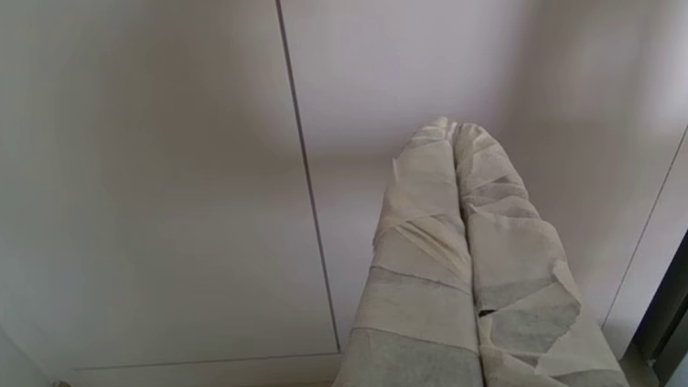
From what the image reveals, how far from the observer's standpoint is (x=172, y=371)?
3.438ft

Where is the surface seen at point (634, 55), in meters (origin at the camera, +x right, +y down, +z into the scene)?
(0.304, -0.146, 0.607)

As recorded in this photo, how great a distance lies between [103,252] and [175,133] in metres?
0.237

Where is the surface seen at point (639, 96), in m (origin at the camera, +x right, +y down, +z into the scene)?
(0.329, -0.110, 0.648)

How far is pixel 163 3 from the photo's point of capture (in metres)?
0.562

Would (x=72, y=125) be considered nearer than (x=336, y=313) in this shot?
Yes

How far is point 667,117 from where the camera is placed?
671mm

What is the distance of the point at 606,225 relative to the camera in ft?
2.652

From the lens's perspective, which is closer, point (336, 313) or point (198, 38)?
point (198, 38)

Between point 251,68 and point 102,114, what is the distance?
0.556ft

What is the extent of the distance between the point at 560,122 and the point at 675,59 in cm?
13.7

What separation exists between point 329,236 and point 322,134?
18.0cm

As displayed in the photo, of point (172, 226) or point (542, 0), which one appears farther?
point (172, 226)

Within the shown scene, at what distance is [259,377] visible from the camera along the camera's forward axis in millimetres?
1082

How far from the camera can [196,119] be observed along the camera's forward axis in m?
0.662

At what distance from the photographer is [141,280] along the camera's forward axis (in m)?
0.861

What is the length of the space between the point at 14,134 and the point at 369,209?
1.313 ft

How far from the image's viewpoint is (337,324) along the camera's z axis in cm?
96.9

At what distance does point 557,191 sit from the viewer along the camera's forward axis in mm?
757

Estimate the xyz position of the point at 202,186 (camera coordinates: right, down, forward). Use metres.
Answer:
(-0.170, -0.010, 0.735)

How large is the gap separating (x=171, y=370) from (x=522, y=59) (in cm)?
77.8
